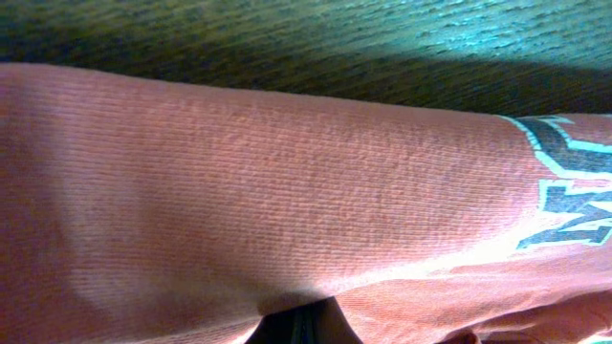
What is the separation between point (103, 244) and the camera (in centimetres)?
5.1

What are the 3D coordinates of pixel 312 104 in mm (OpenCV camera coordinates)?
(1, -12, 54)

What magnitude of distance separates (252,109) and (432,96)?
0.146 feet

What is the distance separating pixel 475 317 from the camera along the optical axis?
128 millimetres

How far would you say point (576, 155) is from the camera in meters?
0.062

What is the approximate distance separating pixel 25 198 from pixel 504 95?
3.93 inches

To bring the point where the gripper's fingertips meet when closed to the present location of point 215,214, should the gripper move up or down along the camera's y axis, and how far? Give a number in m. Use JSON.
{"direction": "up", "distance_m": 0.027}

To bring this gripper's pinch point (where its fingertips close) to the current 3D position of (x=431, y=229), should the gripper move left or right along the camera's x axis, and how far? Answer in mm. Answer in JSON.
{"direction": "right", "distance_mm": 25}

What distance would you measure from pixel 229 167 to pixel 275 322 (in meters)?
0.034

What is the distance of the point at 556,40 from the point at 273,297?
8.6 cm

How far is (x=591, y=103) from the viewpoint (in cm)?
8.6

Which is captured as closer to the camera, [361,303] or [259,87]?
[259,87]

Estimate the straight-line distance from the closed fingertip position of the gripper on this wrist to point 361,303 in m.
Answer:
0.024

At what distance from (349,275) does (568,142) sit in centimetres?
5.1

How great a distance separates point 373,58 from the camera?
0.209 feet

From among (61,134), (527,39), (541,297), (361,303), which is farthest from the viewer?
(541,297)

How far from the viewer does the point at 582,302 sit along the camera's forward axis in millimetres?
140

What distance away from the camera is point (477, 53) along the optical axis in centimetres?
6.8

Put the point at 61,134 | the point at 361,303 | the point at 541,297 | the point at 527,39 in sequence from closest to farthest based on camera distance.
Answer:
the point at 61,134 → the point at 527,39 → the point at 361,303 → the point at 541,297

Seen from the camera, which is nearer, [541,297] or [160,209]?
[160,209]

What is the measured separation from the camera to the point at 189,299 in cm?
5.9

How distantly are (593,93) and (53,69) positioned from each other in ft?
0.404

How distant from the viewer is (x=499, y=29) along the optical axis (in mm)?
66

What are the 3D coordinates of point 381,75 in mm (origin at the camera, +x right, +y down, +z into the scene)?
(16, -21, 66)

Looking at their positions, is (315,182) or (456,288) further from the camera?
(456,288)

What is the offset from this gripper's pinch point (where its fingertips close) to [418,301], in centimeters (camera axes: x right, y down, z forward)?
(4.1, 1.3, 1.6)

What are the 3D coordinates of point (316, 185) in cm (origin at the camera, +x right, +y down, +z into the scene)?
(0.2, 0.2, 5.3)
